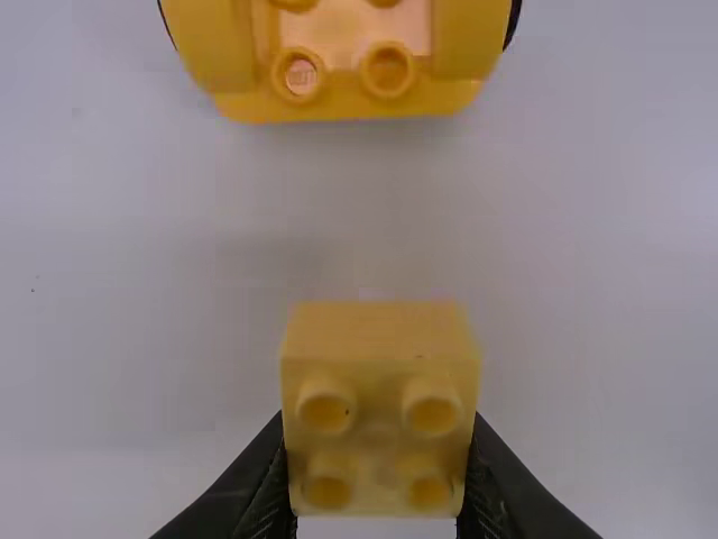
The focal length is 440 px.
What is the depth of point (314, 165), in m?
0.106
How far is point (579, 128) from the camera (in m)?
0.101
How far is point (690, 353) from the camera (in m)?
0.119
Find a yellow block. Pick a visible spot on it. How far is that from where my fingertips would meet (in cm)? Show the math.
Where the fingertips would meet: at (370, 432), depth ≈ 9.5 cm
Yellow block: at (379, 337), depth ≈ 8.2 cm
Forward = object depth - fingertip depth = 8.2 - 9.5 = -1.3 cm
Right of the fingertips ≈ 0.2 cm
Down from the fingertips ≈ -2.3 cm
Distance = sqrt(forward^2 + right^2 + down^2) = sqrt((-1.3)^2 + 0.2^2 + (-2.3)^2) = 2.6 cm
